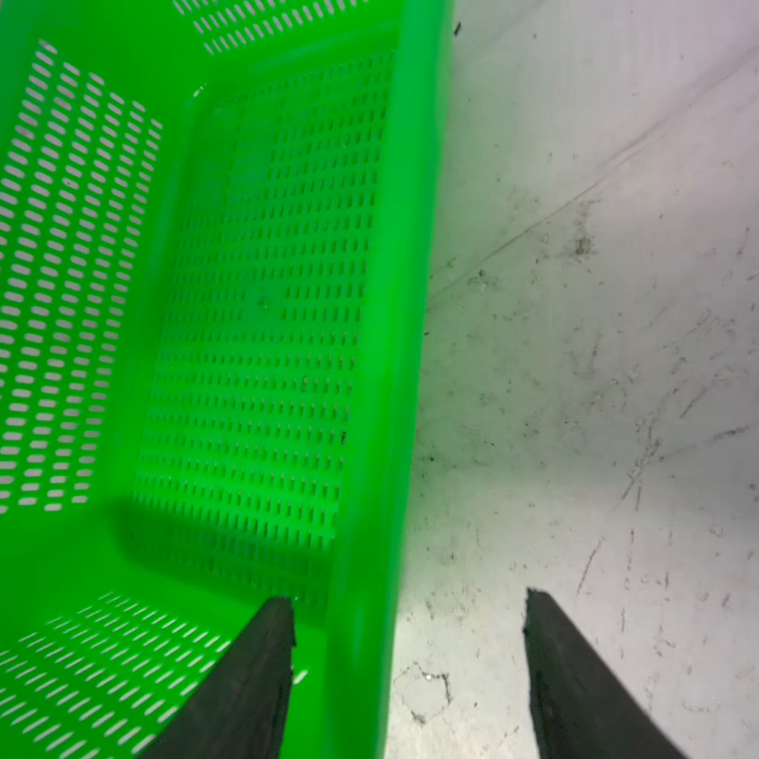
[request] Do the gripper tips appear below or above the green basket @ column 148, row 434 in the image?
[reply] below
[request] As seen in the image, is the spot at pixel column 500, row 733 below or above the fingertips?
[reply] below
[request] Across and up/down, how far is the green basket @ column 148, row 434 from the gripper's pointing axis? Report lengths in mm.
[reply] left 153, then down 65
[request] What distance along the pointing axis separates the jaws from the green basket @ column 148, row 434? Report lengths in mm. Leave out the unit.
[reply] 160
